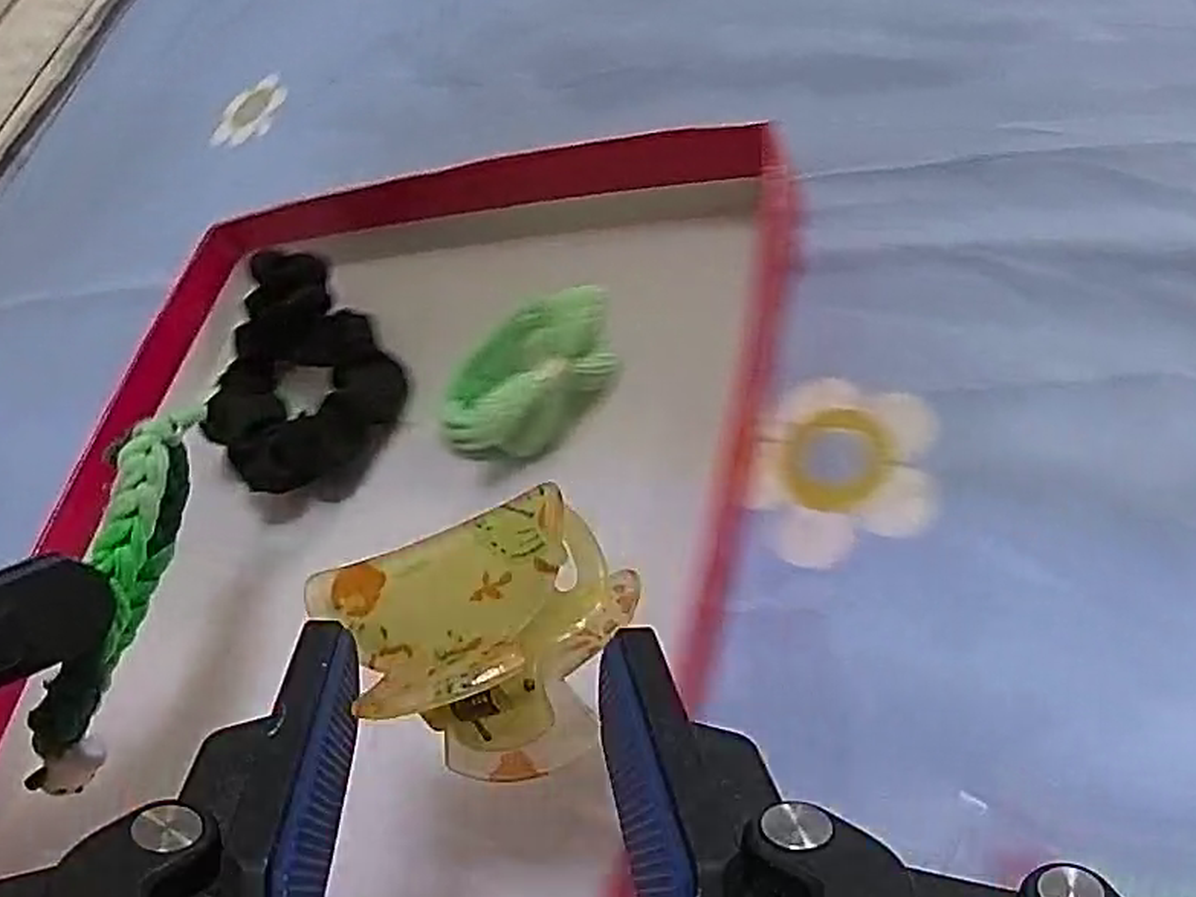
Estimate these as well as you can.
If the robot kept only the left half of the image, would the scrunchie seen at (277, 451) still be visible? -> yes
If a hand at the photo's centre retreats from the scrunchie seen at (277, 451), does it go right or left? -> right
